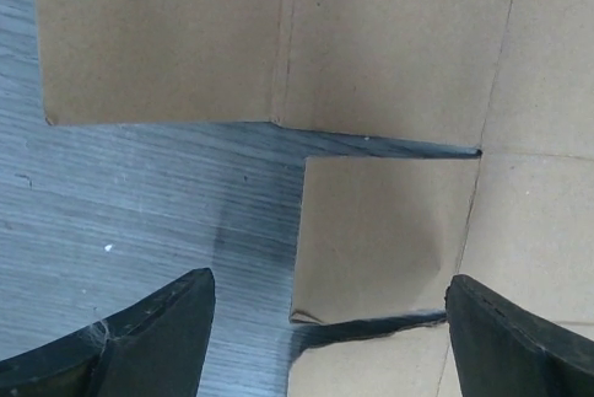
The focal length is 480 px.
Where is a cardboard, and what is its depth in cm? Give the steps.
Pixel: (350, 28)
Opposite edges: (39, 35), (501, 35)
Size in pixels = 501 - 39 = 462 px
Real size ≈ 12.7 cm
Depth = focal length · real size / size in pixels = 480 · 12.7 / 462 = 13.2 cm
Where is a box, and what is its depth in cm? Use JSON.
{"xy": [557, 48], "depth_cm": 14.0}
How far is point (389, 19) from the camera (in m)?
0.133
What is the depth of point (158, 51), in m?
0.131
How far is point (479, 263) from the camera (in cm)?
16.4
